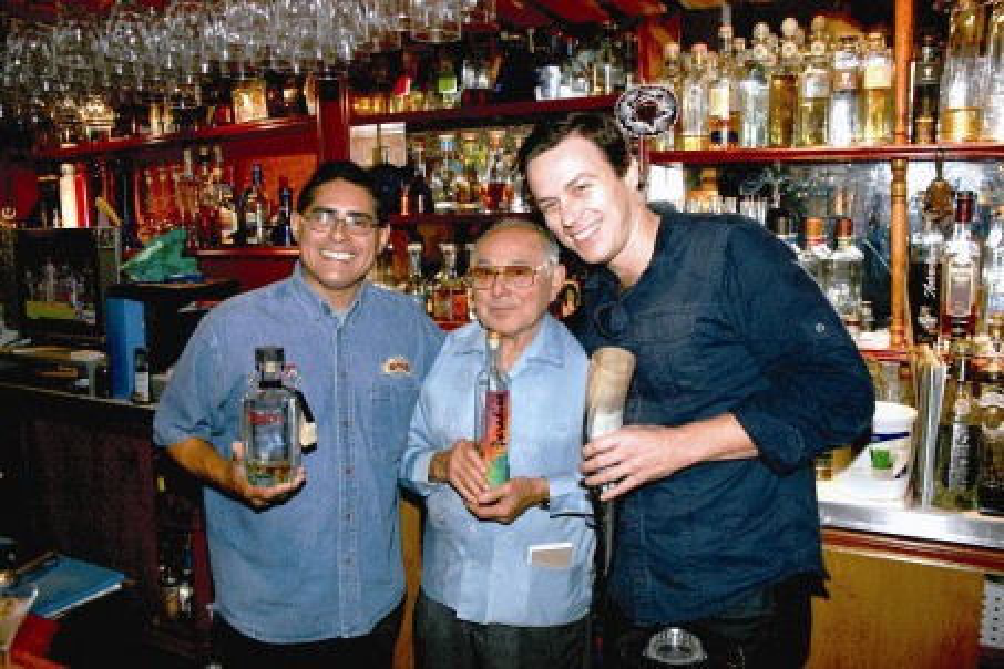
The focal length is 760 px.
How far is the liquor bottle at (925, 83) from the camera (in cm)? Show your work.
Endpoints: (930, 35), (921, 143)
Physical size ~ 37.4 cm
Apparent size = sqrt((930 - 921)**2 + (143 - 35)**2) = 108 px
Depth = focal length * physical size / apparent size = 760 * 37.4 / 108 = 263.2 cm
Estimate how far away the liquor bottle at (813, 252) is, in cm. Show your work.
Endpoints: (821, 217), (812, 277)
Physical size ~ 21.7 cm
Apparent size = sqrt((821 - 812)**2 + (277 - 217)**2) = 61 px
Depth = focal length * physical size / apparent size = 760 * 21.7 / 61 = 270.4 cm
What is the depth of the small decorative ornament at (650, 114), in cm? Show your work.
Endpoints: (614, 111), (678, 111)
Physical size ~ 21.1 cm
Apparent size = 678 - 614 = 64 px
Depth = focal length * physical size / apparent size = 760 * 21.1 / 64 = 250.6 cm
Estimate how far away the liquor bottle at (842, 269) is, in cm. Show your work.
Endpoints: (850, 218), (841, 317)
Physical size ~ 37.5 cm
Apparent size = sqrt((850 - 841)**2 + (317 - 218)**2) = 99 px
Depth = focal length * physical size / apparent size = 760 * 37.5 / 99 = 287.9 cm
